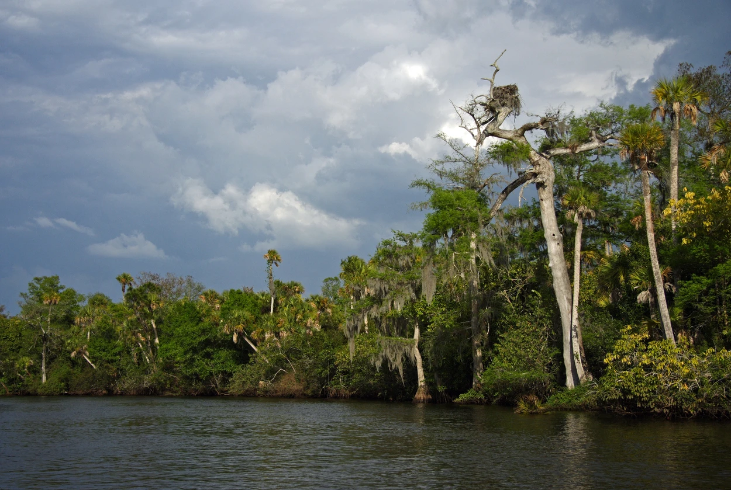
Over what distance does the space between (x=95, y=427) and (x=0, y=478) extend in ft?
40.2

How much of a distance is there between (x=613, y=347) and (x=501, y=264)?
9904 mm

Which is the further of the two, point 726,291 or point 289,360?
point 289,360

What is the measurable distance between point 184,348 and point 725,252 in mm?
42692

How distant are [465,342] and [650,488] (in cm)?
2326

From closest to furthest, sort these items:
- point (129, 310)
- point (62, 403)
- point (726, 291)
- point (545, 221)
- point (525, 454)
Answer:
point (525, 454) → point (726, 291) → point (545, 221) → point (62, 403) → point (129, 310)

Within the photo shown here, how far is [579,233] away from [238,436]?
677 inches

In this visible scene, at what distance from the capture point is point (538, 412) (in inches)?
1090

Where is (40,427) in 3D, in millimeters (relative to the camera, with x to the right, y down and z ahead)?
(-13622, 7637, 25469)

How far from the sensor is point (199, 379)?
55062 millimetres

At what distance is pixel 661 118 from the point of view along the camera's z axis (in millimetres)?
25422

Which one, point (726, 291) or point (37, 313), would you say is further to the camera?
point (37, 313)

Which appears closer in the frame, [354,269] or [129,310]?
[354,269]

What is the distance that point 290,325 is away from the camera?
48688 millimetres

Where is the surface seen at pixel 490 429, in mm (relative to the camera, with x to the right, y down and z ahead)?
(4473, 6620, 21797)

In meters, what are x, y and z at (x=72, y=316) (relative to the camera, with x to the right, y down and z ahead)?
(-33.58, 8.25, 69.81)

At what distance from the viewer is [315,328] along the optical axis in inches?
1911

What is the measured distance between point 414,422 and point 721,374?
11.5 metres

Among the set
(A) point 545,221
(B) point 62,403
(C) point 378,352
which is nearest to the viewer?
(A) point 545,221

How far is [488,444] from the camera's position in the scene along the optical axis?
59.3 ft

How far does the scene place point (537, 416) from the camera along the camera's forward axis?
26250 millimetres

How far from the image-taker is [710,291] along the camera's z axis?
76.0ft

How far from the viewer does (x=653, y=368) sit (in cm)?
2212
